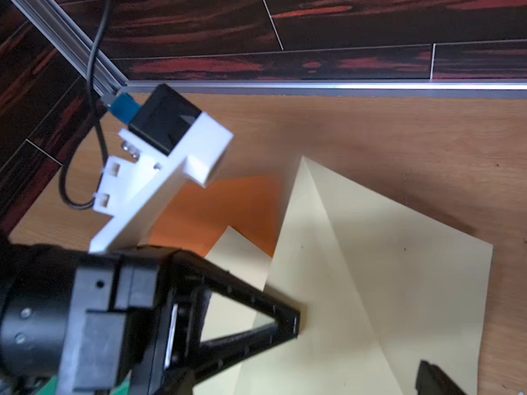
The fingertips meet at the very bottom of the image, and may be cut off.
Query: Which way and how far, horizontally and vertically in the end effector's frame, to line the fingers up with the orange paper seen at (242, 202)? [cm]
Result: Left by 7.9 centimeters and down by 7.5 centimeters
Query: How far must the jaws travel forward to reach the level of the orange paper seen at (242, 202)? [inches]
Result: 11.9 inches
